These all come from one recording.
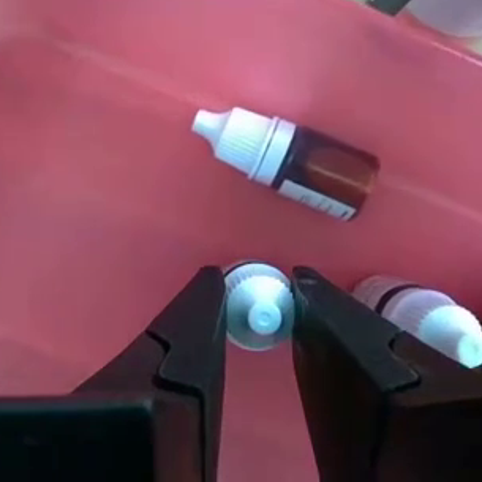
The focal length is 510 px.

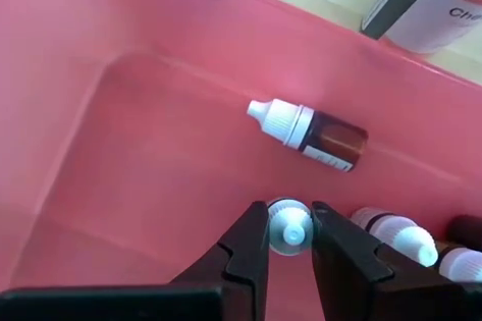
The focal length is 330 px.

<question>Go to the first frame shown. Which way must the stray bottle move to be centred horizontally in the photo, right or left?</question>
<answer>left</answer>
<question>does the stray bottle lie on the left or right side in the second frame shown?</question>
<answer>right</answer>
